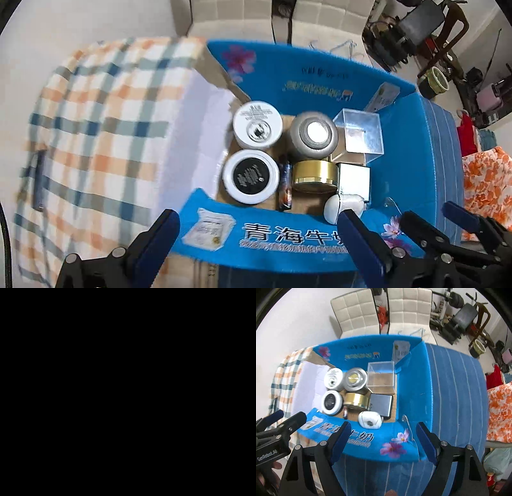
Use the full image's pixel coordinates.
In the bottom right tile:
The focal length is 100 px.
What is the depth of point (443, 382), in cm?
24.9
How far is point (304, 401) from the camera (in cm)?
21.1
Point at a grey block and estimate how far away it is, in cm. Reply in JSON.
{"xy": [381, 405], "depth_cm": 21.3}
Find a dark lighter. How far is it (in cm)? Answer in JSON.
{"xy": [344, 413], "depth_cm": 23.0}
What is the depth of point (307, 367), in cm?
20.8
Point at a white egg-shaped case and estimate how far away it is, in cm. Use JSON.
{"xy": [369, 420], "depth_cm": 19.2}
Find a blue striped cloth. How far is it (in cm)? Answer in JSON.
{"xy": [456, 384], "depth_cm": 24.4}
